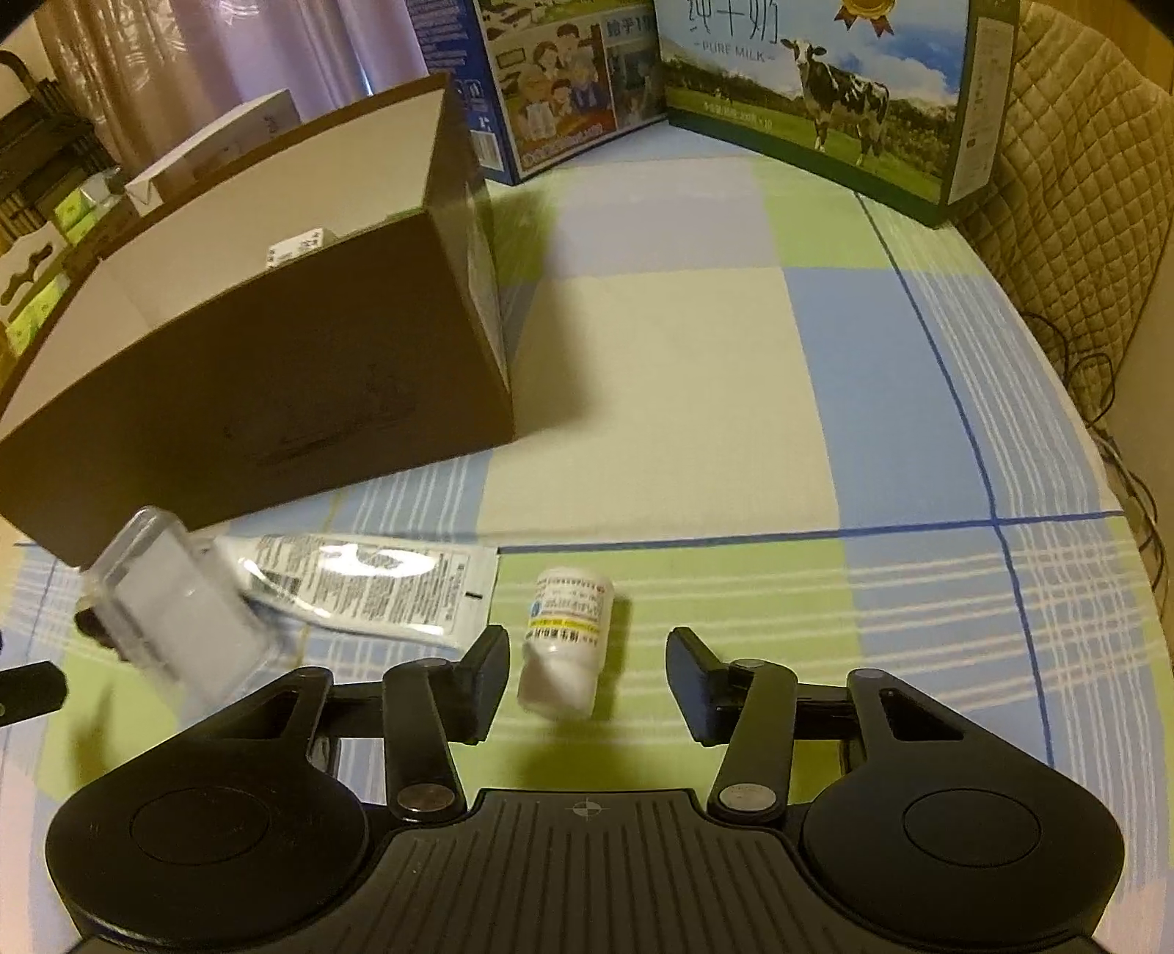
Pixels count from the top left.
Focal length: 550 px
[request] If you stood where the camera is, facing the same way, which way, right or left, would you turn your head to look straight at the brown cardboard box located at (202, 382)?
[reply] Left.
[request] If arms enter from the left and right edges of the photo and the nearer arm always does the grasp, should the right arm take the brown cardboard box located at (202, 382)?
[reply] No.
